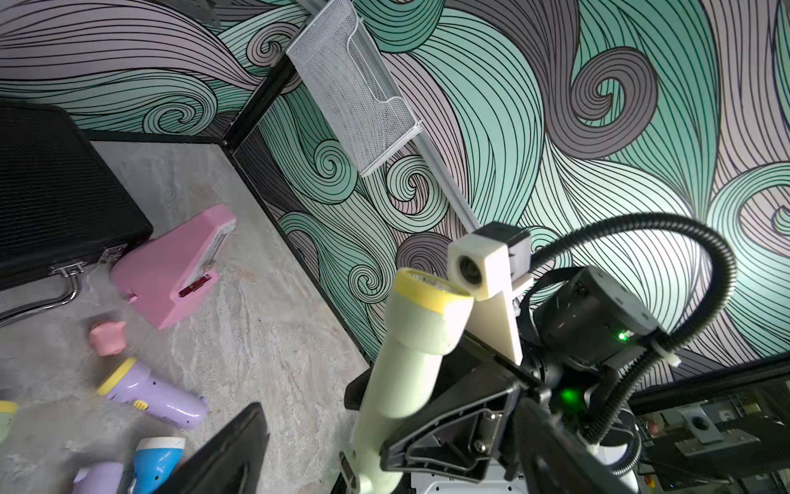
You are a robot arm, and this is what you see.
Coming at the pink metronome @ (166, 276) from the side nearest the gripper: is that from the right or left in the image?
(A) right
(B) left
A
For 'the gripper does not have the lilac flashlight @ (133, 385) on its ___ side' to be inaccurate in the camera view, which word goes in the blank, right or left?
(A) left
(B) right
A
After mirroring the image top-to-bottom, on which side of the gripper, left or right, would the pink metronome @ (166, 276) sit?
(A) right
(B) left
B
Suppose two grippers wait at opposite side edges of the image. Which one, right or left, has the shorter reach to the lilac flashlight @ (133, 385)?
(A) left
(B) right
A
